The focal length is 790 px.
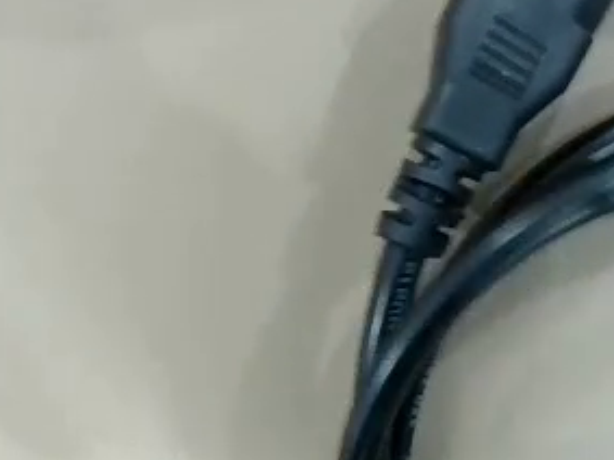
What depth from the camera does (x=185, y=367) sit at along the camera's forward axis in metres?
0.15

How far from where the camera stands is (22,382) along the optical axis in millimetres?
150

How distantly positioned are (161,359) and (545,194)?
7.6 cm

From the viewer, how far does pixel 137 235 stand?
0.14m

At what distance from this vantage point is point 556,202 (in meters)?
0.12

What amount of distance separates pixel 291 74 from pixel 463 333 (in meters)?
0.06

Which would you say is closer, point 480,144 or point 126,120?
point 480,144

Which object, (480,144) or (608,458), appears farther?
(608,458)

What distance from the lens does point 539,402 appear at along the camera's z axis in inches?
5.54

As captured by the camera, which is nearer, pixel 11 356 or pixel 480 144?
pixel 480 144

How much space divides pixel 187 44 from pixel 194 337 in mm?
53

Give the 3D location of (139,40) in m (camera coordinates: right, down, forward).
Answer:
(-0.030, -0.034, 0.135)

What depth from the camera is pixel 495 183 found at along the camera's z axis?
0.13 metres

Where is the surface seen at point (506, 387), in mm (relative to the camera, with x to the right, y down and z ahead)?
(37, 29, 141)

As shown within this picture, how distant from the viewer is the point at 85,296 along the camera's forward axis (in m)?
0.14

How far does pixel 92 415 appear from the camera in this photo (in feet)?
0.49

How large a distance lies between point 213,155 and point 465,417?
0.220 ft

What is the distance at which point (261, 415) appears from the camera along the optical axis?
0.15 metres

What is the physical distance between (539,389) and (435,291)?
1.28 inches

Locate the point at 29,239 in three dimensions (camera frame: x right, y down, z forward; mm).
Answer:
(-53, 1, 144)
